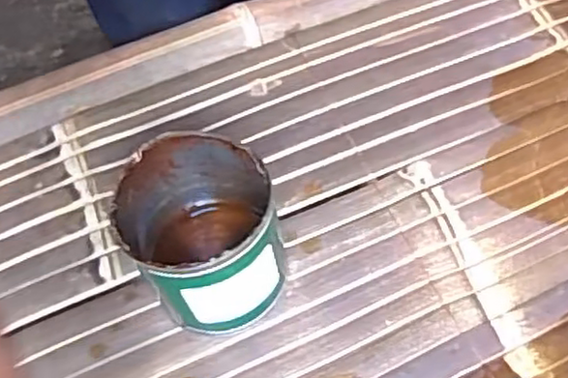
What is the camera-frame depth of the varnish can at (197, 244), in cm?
47.0
